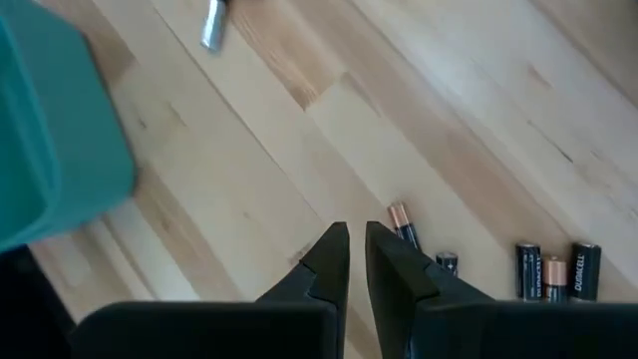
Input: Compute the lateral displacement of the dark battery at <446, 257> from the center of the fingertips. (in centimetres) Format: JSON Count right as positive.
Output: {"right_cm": 7.2}
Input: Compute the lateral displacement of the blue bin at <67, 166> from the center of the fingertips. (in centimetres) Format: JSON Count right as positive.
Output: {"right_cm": -19.1}
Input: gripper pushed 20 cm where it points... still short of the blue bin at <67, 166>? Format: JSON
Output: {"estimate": false}
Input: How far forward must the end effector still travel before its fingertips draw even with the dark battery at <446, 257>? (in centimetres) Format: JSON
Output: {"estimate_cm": 8.9}
